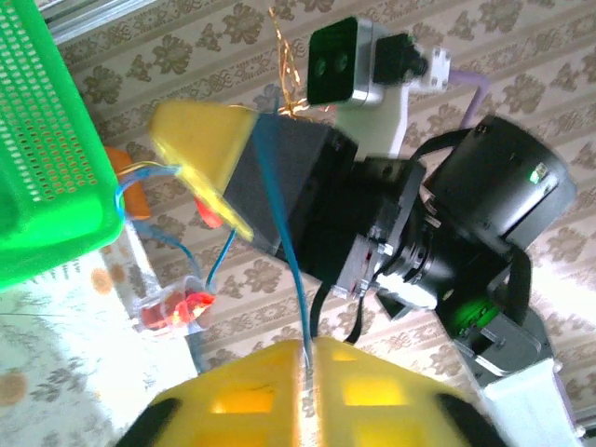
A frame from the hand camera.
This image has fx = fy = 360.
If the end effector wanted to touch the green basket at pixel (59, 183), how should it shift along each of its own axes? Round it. Move 27 cm to the left, 6 cm down and 31 cm forward.
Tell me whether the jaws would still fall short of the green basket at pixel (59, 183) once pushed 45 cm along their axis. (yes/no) No.
